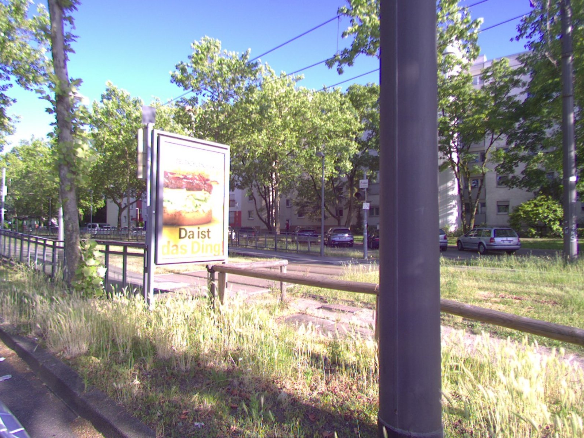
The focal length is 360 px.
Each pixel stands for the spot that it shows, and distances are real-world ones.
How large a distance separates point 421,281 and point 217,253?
4.94 meters

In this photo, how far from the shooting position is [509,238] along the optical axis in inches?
766

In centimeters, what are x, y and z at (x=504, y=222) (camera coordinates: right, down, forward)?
(2195, 30, 3871)

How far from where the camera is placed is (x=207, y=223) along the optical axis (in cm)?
586

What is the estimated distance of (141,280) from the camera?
8.92 metres

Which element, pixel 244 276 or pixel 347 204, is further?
pixel 347 204

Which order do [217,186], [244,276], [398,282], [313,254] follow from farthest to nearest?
1. [313,254]
2. [244,276]
3. [398,282]
4. [217,186]

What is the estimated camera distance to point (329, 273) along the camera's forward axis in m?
11.0

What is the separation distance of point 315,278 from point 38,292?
20.7 ft

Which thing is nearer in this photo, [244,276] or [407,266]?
[244,276]

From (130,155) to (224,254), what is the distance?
106 feet

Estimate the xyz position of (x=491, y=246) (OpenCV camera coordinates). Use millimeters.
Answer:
(10477, 1442, 19734)

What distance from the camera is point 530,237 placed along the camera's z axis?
109 ft

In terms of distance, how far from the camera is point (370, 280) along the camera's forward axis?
8983 millimetres

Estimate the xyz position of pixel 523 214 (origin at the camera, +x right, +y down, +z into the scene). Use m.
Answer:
(20.60, -0.37, 33.43)

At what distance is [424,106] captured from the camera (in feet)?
6.41

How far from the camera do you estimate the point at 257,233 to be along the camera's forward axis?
1953cm

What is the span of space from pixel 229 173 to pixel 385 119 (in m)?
4.49

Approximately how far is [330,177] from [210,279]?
3044cm

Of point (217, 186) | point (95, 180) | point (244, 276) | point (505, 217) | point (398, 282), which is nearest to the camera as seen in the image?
point (217, 186)

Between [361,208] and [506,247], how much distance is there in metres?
26.0

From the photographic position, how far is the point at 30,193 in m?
53.1

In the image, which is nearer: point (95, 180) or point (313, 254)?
point (313, 254)
